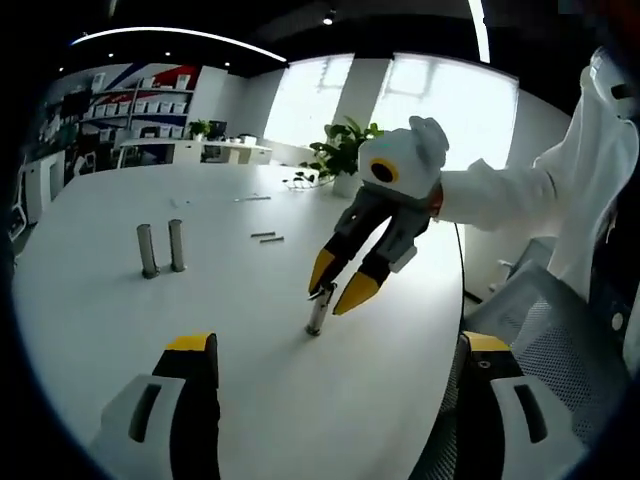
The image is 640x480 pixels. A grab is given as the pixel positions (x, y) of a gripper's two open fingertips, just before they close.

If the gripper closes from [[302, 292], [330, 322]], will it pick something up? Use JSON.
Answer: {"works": false, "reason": "blocked"}

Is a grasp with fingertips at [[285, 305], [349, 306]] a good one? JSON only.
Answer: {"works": true}

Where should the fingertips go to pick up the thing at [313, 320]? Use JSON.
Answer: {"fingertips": [[298, 305], [338, 306]]}

